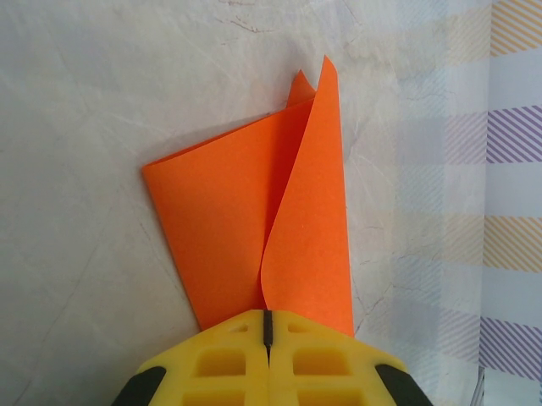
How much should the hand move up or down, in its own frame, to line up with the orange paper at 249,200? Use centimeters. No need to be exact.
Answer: Move the gripper 3 cm up.
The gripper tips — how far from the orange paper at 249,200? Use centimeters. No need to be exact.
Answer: About 4 cm from the orange paper at 249,200.
